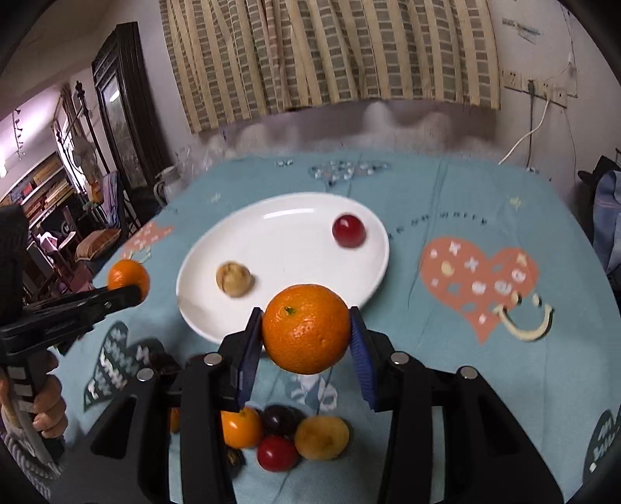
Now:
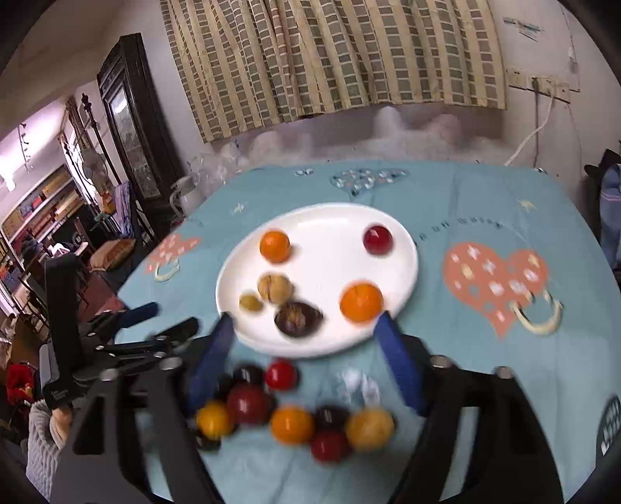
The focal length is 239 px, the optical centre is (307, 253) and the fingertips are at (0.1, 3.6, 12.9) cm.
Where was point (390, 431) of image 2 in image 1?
[343, 438]
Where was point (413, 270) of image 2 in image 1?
[384, 263]
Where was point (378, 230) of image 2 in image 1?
[349, 220]
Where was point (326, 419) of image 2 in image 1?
[274, 422]
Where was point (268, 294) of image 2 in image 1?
[222, 284]
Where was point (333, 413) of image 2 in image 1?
[282, 416]
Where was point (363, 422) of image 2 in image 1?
[313, 429]
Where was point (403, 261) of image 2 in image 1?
[374, 254]
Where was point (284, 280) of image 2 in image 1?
[242, 270]
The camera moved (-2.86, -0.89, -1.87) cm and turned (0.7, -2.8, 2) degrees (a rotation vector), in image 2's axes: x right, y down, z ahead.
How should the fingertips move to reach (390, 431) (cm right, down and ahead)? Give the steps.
Match in image 1: (343, 438)
Lens distortion: too large to triangulate
Depth ~ 13.3 cm
Right of the camera ~ 6.2 cm
Down from the camera ~ 13.3 cm
Offset = (right, down, depth) - fingertips = (6.2, 13.3, 13.3) - (0.1, 3.6, 12.9) = (6.1, 9.7, 0.4) cm
Between the fingers? no
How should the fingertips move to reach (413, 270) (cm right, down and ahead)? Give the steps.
Match in image 1: (384, 263)
Lens distortion: too large to triangulate
Depth ~ 23.3 cm
Right of the camera ~ 11.2 cm
Down from the camera ~ 1.8 cm
Offset = (right, down, depth) - fingertips = (11.2, 1.8, 23.3) - (0.1, 3.6, 12.9) = (11.1, -1.8, 10.4) cm
Between the fingers? no
